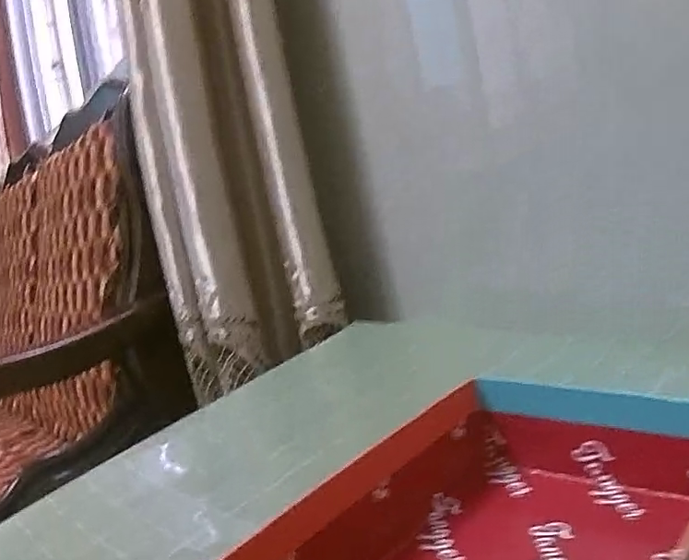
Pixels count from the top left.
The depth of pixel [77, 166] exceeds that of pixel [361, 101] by 0.30 m.
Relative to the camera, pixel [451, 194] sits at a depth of 0.72 m.
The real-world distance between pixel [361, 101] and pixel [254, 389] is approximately 0.35 m.
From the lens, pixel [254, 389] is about 0.65 m away.
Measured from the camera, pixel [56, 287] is 1.16 m away.
